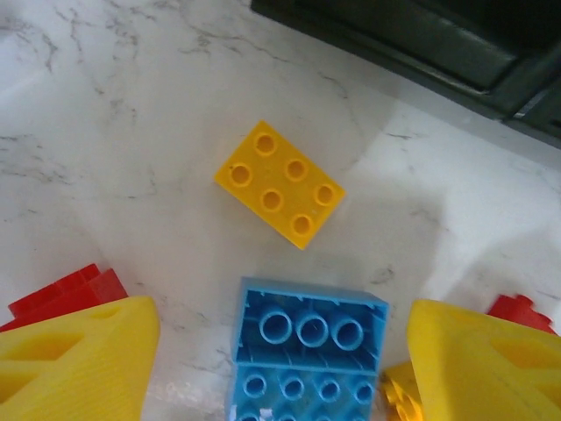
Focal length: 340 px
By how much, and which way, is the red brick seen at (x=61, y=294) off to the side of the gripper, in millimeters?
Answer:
The left/right displacement of the red brick seen at (x=61, y=294) relative to the tool tip is 79 millimeters to the left.
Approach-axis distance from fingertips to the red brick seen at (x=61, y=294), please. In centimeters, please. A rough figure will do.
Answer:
The remaining forward travel before the fingers are even with the red brick seen at (x=61, y=294) is 2 centimeters.
